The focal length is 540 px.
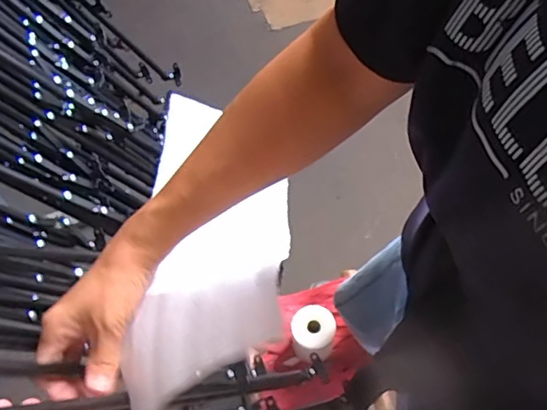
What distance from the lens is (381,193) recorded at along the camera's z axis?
1.392 meters

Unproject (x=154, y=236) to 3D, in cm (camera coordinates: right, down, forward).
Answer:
(-8.5, 2.2, 38.6)

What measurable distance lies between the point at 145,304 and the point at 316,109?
18.5 centimetres

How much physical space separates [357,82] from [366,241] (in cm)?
109.1

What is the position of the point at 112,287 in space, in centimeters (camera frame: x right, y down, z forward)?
(-11.1, 5.7, 37.4)

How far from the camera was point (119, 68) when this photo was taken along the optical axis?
0.725 m

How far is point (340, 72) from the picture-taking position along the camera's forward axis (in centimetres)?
35.2

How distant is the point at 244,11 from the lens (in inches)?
71.05

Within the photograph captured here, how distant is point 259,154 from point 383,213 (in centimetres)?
107.7

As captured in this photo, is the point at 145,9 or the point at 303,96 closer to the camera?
the point at 303,96

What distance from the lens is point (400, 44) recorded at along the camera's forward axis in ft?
0.942

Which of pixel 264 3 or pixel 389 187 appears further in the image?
pixel 264 3

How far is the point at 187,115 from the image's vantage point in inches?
21.55

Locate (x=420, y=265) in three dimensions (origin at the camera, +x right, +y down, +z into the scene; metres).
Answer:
(0.102, 0.042, 0.379)

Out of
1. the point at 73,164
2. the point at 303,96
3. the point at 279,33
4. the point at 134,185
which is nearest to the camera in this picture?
the point at 303,96

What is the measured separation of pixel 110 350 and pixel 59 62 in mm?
393

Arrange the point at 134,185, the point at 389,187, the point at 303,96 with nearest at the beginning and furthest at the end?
the point at 303,96, the point at 134,185, the point at 389,187

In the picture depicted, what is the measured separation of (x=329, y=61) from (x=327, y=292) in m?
0.806

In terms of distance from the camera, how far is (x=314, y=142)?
37.8cm

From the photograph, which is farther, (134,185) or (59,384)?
(134,185)

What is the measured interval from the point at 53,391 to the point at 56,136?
0.297m

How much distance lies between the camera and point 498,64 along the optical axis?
22.7 cm

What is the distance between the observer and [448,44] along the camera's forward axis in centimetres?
25.3
